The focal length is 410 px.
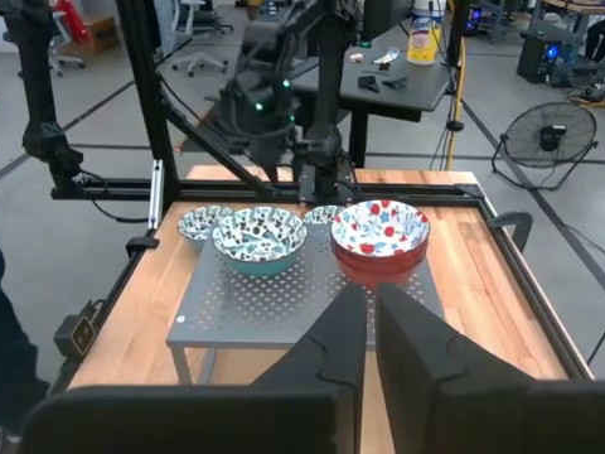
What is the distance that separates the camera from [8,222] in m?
2.37

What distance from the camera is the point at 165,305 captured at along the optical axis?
2.334 ft

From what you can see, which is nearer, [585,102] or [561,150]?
[561,150]

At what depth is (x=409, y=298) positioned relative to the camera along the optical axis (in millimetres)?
92

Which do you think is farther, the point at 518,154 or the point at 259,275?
the point at 518,154

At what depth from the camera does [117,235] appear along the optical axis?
2262 millimetres

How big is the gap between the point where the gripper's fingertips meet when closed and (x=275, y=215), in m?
0.44

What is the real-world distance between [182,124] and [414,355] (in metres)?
0.88

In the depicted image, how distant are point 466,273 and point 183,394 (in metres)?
0.81

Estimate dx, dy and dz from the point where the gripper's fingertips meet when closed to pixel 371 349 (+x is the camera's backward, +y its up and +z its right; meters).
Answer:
(-0.379, -0.129, 0.065)

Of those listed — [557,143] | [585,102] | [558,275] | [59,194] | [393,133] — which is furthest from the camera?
[585,102]

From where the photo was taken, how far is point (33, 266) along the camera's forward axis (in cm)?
206.6

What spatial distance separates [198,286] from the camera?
52.7 cm

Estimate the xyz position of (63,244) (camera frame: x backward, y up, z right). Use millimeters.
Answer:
(-2199, -90, -1237)

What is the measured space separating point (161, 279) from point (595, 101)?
480.9cm

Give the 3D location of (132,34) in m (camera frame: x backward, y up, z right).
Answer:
(-0.765, 0.351, -0.308)

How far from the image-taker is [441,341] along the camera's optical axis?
0.231ft

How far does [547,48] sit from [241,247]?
206.86 inches

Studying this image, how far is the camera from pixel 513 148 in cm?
268.0

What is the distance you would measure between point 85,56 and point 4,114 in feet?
5.33

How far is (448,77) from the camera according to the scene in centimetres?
132.9

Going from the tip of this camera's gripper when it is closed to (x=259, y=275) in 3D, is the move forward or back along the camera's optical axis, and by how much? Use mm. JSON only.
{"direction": "forward", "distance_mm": 412}

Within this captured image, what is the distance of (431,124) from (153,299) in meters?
3.23

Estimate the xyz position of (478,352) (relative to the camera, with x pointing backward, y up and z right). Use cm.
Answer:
(-6.7, -2.1, 3.0)

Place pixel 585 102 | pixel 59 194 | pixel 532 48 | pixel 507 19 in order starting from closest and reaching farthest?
pixel 59 194 → pixel 585 102 → pixel 532 48 → pixel 507 19

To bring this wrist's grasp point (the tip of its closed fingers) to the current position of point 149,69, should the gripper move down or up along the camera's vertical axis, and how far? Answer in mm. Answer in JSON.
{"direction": "up", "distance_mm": 321}

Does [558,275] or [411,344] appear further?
[558,275]
